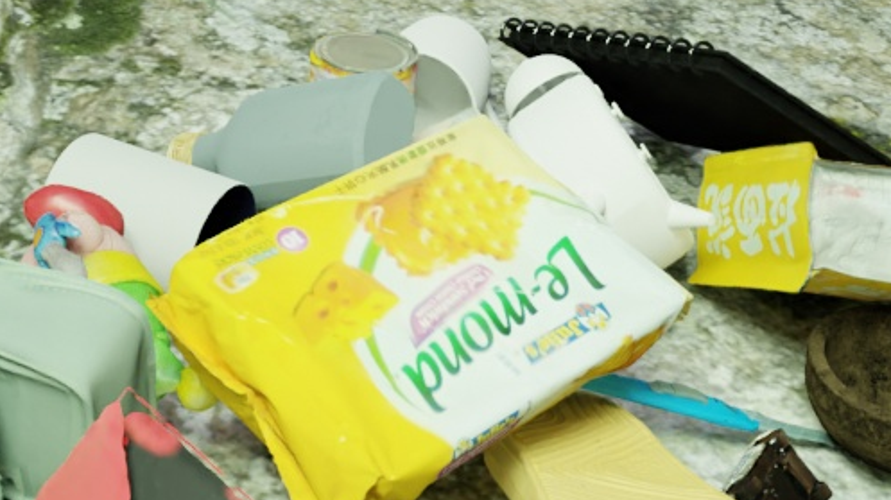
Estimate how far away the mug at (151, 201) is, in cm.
95.1
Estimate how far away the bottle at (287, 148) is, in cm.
97.0
